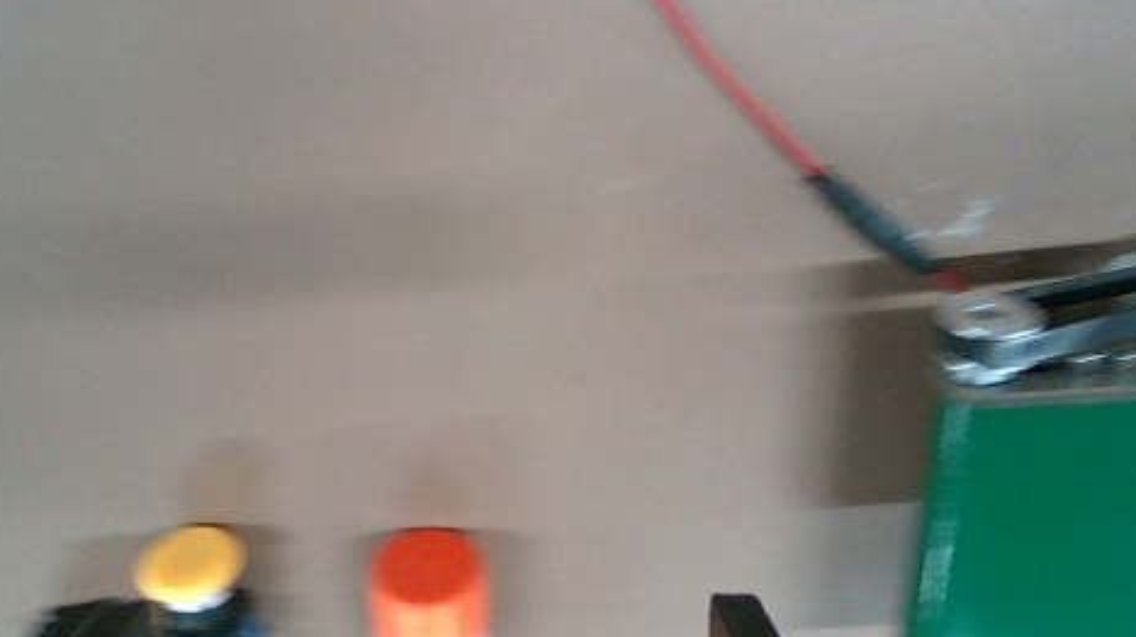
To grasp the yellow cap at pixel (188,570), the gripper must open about 4 centimeters.
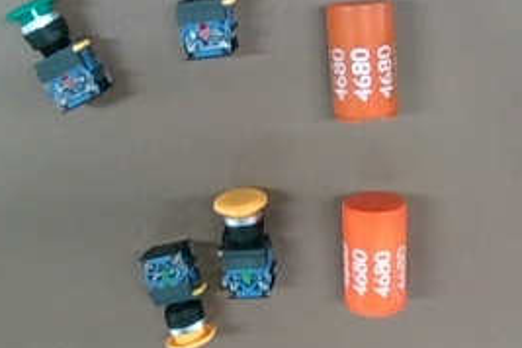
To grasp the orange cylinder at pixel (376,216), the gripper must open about 4 centimeters.
